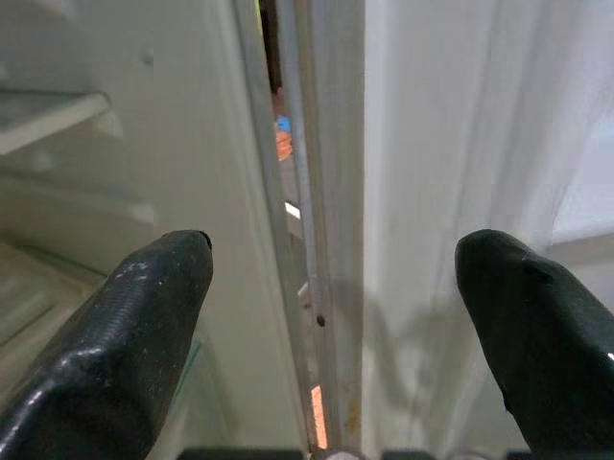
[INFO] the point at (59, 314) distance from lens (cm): 29
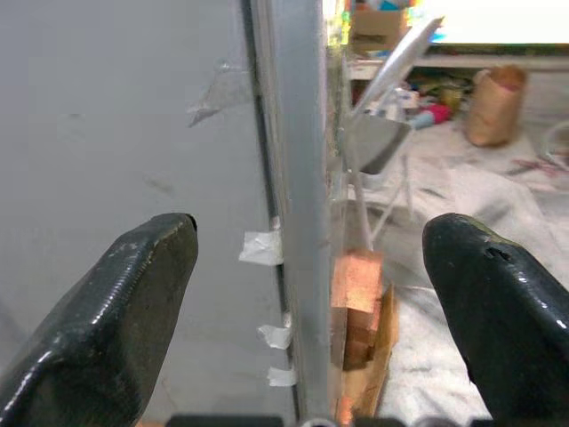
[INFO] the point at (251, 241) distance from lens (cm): 30
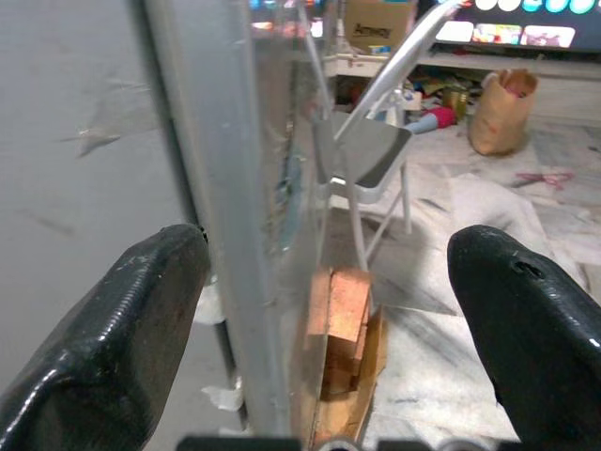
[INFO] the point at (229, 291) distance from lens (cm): 27
